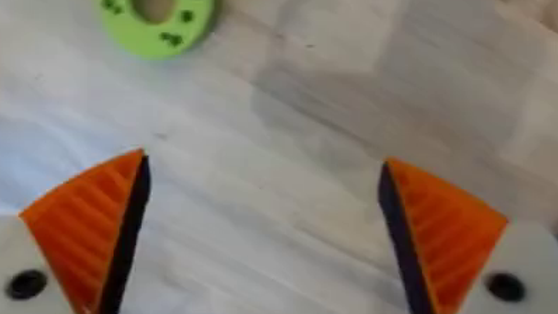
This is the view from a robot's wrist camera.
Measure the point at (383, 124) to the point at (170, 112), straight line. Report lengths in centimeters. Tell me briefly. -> Roughly 16.9 centimeters in a straight line.
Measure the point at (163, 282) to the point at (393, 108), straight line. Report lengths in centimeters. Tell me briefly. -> Roughly 25.9 centimeters in a straight line.
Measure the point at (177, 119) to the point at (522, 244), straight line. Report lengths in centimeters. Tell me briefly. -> Roughly 30.1 centimeters in a straight line.
